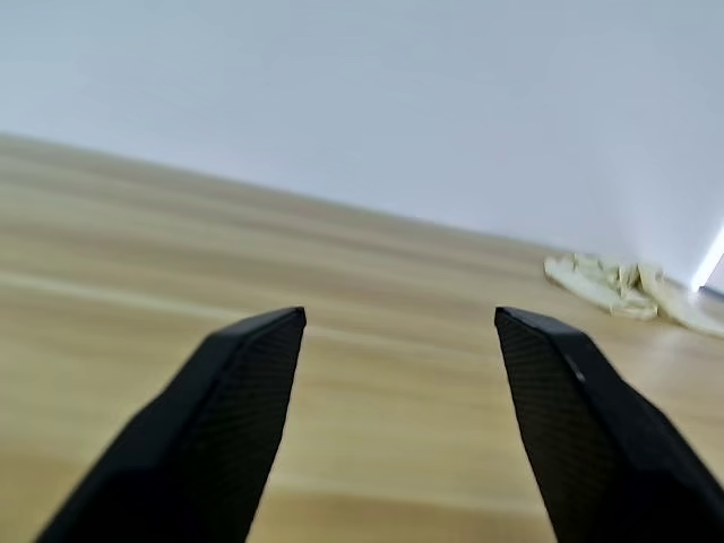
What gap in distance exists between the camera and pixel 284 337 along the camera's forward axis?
0.085m

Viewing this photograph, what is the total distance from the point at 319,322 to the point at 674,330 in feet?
1.596

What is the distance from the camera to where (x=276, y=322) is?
0.081m

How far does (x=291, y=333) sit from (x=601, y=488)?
70 mm

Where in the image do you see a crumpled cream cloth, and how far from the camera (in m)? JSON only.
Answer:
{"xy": [617, 286], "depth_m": 0.502}

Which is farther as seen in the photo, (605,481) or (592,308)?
(592,308)

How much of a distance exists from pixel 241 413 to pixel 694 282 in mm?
812

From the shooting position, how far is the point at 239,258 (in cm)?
35.4

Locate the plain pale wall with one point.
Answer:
(453, 92)

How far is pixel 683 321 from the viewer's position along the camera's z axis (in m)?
0.480

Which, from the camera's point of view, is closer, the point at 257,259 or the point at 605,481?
the point at 605,481

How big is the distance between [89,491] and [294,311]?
0.055 meters

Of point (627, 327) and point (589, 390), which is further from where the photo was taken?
point (627, 327)

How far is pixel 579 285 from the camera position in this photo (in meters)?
0.494

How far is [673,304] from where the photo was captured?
0.507 metres

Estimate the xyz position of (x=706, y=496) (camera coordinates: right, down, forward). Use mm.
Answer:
(44, 27, 43)

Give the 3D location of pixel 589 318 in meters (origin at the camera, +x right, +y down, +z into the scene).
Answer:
(0.279, 0.035, 0.432)

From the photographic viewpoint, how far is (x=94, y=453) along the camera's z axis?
15.2 cm

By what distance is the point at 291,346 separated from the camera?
0.297 ft
